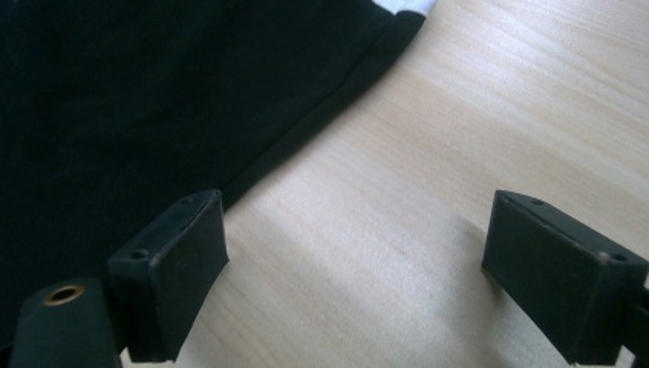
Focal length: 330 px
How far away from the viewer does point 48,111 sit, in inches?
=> 5.5
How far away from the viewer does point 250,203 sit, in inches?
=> 4.8
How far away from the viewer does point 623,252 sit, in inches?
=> 2.4
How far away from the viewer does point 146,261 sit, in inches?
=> 2.3
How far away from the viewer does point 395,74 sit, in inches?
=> 5.7
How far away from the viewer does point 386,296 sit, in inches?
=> 4.2
